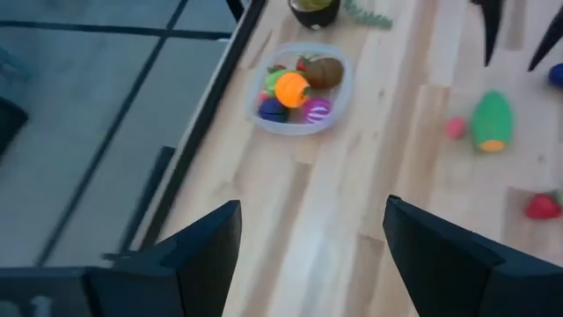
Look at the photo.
Reading the objects left to right like words in a sentence, does the strawberry at (544, 208) come before or after the orange toy fruit at (292, 88)?
Answer:
After.
Would panning the wrist camera slightly right bring the strawberry at (544, 208) nearer the image centre?
Answer:
Yes.
